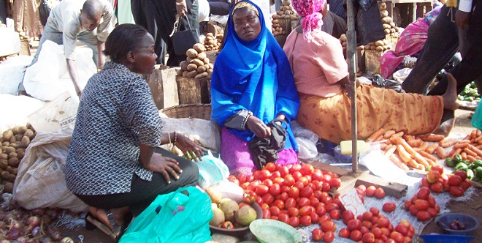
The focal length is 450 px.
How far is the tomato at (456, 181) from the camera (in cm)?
296.1
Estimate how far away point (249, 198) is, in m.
2.77
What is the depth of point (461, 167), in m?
3.28
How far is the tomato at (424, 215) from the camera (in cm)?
269.2
